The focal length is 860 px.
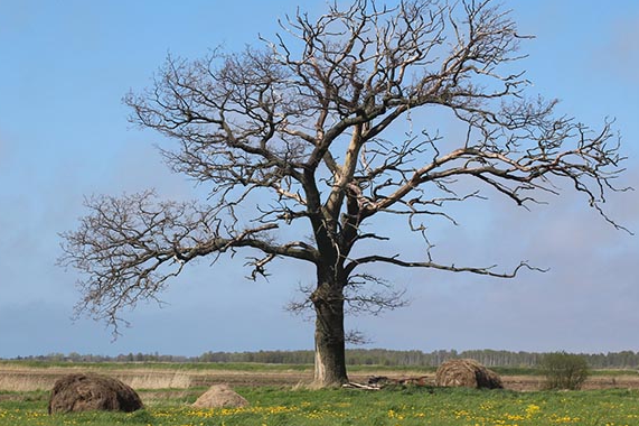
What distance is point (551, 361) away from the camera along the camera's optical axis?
45361 millimetres

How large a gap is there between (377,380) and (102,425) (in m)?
20.7

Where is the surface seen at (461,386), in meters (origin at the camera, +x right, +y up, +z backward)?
(6.20, -7.56, -37.63)

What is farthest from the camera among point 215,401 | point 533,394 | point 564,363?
point 564,363

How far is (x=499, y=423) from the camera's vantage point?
831 inches

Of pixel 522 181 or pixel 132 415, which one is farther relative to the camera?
pixel 522 181

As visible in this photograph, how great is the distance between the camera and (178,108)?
3489 cm

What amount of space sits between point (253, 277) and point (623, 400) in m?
14.6

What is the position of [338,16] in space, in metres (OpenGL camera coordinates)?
(0.76, 8.00, -35.30)

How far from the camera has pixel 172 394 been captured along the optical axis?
3562 cm

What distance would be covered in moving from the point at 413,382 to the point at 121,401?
17.6 m

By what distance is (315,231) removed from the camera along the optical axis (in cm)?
3529

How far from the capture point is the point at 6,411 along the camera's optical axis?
80.6 feet

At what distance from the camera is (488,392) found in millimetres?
33380

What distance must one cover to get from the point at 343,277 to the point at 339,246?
138 cm

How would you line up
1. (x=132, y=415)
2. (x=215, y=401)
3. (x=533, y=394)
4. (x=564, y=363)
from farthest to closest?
(x=564, y=363) → (x=533, y=394) → (x=215, y=401) → (x=132, y=415)

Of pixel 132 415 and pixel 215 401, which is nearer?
pixel 132 415

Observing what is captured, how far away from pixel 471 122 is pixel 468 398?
1132cm

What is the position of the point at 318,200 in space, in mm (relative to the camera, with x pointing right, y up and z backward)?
(-54, 522, -34937)

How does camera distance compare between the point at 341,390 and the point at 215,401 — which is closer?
the point at 215,401

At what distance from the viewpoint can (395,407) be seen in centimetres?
2582

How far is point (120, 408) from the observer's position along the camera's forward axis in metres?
24.0

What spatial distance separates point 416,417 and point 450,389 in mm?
13046
